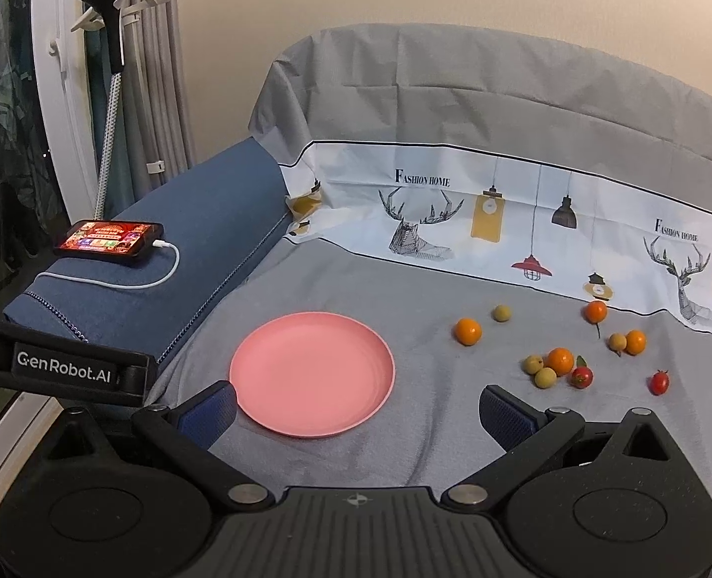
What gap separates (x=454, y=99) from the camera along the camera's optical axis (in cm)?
66.6

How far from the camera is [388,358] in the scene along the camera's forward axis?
0.46 meters

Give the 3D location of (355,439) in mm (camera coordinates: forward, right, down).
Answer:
(388, -1, 165)

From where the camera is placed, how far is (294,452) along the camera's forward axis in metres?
0.37

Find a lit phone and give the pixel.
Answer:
[108, 241]

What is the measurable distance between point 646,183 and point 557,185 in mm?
226

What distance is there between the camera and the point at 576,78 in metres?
0.59

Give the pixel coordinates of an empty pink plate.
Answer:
[312,373]

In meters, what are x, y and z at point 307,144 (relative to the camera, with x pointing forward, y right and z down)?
(0.734, -0.102, -0.300)

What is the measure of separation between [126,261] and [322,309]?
0.29m

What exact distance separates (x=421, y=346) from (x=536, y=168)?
0.46 metres

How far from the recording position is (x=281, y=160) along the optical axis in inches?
29.17

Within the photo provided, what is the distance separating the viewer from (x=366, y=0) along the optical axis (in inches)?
28.22

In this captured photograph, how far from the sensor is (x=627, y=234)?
64.6 centimetres

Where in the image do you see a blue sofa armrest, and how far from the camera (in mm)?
(162, 253), 432 mm

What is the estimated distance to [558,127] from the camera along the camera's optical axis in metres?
0.64

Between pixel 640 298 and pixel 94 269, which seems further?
pixel 640 298

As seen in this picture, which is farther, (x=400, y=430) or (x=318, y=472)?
(x=400, y=430)

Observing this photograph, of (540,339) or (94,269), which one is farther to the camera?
(540,339)

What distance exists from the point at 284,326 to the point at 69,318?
286 millimetres
